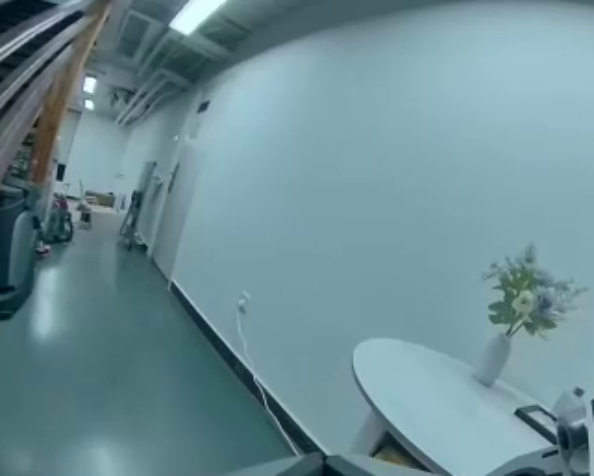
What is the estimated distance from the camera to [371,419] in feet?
1.435

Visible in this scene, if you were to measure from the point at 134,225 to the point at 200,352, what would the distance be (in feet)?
8.028

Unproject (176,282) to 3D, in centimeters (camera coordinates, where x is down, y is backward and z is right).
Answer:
(35.2, -236.7, -106.3)

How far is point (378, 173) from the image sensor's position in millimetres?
1115

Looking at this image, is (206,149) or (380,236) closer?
(380,236)

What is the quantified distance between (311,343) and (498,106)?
3.748ft

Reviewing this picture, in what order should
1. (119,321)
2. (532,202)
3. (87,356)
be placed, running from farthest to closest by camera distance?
(119,321) → (87,356) → (532,202)

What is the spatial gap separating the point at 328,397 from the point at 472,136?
1.105m

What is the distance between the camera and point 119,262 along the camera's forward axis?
8.641 ft

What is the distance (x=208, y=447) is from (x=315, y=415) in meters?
0.461

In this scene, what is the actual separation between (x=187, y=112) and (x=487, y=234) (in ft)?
11.652

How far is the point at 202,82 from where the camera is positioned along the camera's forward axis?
3301 mm

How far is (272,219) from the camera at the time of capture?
5.022ft

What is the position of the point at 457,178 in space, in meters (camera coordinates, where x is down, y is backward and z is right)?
(-0.220, -0.873, 0.523)

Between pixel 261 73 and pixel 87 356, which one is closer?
pixel 87 356

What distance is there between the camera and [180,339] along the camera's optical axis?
1.620 m

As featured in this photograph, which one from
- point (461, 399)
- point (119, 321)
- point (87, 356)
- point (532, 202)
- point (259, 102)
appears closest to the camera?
point (461, 399)

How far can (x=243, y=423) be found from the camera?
41.61 inches

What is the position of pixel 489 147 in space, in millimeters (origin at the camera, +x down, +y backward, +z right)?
(-331, -824, 612)

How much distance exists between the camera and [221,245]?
189.0 centimetres

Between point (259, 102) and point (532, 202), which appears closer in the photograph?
point (532, 202)

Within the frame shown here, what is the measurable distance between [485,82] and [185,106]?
138.07 inches

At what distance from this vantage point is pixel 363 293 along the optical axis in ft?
3.292
